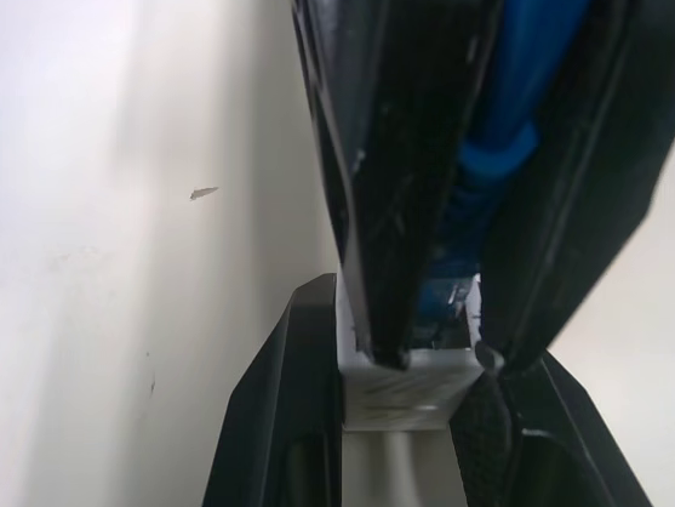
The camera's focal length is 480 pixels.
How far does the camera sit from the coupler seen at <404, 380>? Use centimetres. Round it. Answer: 7cm
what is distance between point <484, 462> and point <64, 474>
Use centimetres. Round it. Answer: 8cm
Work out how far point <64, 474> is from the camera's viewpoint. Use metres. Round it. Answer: 0.09m
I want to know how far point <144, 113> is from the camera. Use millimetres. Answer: 130mm
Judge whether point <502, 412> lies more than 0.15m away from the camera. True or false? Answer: false
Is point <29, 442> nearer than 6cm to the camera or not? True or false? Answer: false
